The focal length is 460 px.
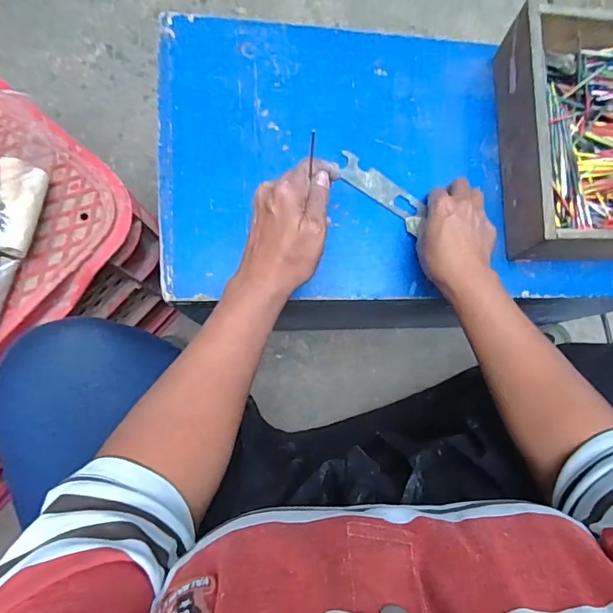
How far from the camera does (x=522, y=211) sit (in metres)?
0.468

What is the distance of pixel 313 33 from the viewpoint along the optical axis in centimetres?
53.5

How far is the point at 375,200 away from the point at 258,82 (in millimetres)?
173

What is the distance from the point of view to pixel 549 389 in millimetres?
312

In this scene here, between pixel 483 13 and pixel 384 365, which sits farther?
pixel 483 13

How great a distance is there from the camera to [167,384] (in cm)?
33.1

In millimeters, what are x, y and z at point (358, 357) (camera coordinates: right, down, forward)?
(94, 89, 764)

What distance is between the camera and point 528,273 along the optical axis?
0.499 metres

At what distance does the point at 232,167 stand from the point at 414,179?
19.2cm

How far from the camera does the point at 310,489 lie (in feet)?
1.200

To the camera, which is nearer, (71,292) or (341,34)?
(71,292)

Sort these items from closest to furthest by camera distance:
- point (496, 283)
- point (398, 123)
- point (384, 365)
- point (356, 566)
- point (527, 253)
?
point (356, 566), point (496, 283), point (527, 253), point (398, 123), point (384, 365)

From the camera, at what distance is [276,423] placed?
0.736 meters

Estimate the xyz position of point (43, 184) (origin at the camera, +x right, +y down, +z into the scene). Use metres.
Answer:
(-0.227, -0.105, 0.466)

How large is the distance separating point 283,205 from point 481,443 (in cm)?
26.2

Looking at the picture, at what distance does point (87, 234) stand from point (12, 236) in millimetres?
59

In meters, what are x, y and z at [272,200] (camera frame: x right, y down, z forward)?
(-0.022, -0.080, 0.376)

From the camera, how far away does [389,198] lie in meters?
0.504

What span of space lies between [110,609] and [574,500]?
0.260 metres

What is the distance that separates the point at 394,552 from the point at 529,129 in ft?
1.378

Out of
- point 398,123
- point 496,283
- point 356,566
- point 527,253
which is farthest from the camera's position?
point 398,123

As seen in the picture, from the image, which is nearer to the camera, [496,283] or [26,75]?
[496,283]

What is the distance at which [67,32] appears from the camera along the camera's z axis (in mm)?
850
